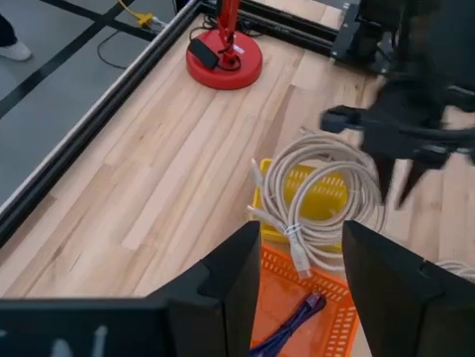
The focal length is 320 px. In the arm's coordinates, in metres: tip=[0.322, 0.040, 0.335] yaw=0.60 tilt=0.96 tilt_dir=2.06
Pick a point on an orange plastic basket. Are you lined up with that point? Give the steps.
Orange plastic basket: pixel (324, 337)
Spot straight below the gripper: (242, 355)
Gap right in the image: about 0.103 m
Gap up in the image: about 0.022 m
Image right, in the arm's axes = (cos(yaw), sin(yaw)) = (cos(0.60), sin(0.60)) = (0.825, 0.565)
Image up, in the arm's axes = (-sin(yaw), cos(yaw)) = (-0.565, 0.825)
Move = gap right * image right + gap up * image up = 0.103 * (0.825, 0.565) + 0.022 * (-0.565, 0.825) = (0.073, 0.076) m
Goal = tip + move = (0.322, 0.040) + (0.073, 0.076) = (0.395, 0.116) m
Length of the move = sqrt(0.073^2 + 0.076^2) = 0.105 m
Lined up (within 0.02 m)? 0.105 >= 0.02, so no
